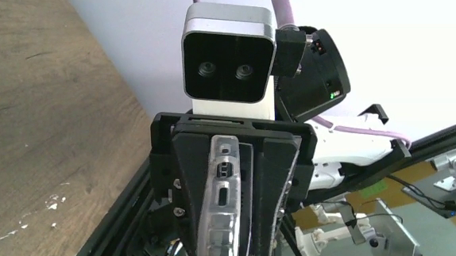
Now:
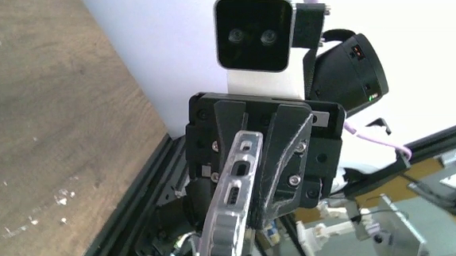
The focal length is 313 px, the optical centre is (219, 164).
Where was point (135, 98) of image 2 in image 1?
[129, 106]
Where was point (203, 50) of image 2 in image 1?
hidden
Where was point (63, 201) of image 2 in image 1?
[54, 206]
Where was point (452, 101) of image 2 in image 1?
[442, 104]
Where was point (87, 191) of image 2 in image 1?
[79, 196]
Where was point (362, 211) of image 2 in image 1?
[358, 215]
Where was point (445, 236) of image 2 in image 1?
[446, 241]
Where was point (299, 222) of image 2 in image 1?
[297, 228]
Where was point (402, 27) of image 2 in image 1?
[390, 33]
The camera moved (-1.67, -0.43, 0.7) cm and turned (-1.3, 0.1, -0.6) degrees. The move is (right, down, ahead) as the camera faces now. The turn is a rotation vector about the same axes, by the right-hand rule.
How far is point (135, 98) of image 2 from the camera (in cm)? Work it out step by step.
In image 1: (129, 106)
Lens distortion: small
With the camera's turn undone = (129, 106) rotated by (1.3, -0.1, 0.6) degrees = (129, 98)
Shift in x = 129 - 135 = -6 px, too small to triangulate
Depth ≈ 66.0 cm
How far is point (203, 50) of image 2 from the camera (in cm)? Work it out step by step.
In image 1: hidden, so can't triangulate
Depth ≈ 70.1 cm
